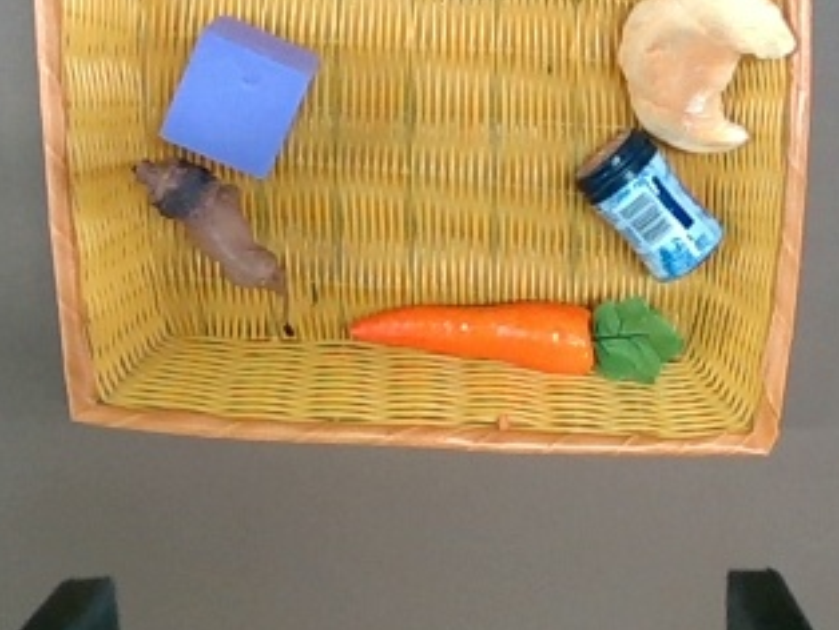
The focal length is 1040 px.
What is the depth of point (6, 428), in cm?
63.0
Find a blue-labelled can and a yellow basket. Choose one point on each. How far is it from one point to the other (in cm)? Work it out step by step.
Blue-labelled can: at (629, 180), depth ~ 56.2 cm
Yellow basket: at (463, 28), depth ~ 58.4 cm
Offset across the image ~ 12.5 cm
Depth offset = 58.4 - 56.2 = 2.2 cm
Distance = sqrt(offset across the image**2 + depth offset**2) = sqrt(12.5**2 + 2.2**2) = 12.7 cm
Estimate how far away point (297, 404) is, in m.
0.58
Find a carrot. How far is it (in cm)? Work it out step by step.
Location: (533, 335)
Opposite edges: (380, 312), (592, 342)
Size in pixels = sqrt((592 - 380)**2 + (342 - 312)**2) = 214 px
True size ~ 12.5 cm
Depth = focal length * true size / size in pixels = 1040 * 12.5 / 214 = 60.7 cm
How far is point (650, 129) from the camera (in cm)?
57.4
